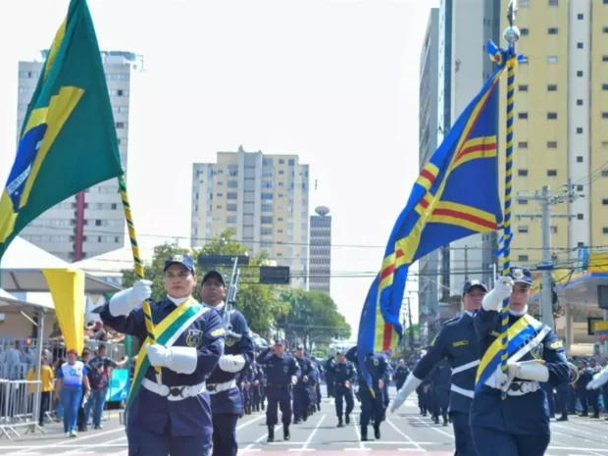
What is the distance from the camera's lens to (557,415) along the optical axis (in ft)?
134

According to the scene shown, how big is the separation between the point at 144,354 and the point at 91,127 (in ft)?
5.56

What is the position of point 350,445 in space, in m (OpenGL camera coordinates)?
(0.82, -3.84, -21.54)

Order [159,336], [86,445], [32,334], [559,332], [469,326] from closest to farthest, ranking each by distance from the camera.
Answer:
[159,336] < [469,326] < [86,445] < [32,334] < [559,332]

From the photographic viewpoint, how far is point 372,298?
1160 centimetres

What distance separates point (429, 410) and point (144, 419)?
3027 centimetres

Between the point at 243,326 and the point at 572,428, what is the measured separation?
69.9 ft

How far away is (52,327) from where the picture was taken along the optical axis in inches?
1516

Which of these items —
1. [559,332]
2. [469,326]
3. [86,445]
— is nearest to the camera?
[469,326]

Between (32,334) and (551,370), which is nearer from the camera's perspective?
(551,370)

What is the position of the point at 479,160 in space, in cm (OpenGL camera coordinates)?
(172, 67, -1199)

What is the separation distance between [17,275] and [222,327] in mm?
18319

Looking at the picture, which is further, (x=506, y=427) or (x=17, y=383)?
(x=17, y=383)

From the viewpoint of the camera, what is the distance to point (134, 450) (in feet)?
27.0

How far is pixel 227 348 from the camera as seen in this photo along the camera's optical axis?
475 inches

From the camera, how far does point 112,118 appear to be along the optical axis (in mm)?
8594

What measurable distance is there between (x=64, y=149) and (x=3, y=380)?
15.7 m

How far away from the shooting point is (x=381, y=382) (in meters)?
26.4

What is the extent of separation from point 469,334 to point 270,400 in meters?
12.0

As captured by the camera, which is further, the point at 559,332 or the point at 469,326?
the point at 559,332

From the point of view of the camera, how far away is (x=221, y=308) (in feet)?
36.8

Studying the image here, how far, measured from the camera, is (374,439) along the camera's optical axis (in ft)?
77.2

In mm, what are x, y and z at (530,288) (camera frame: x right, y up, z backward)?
(1690, -455, -9116)
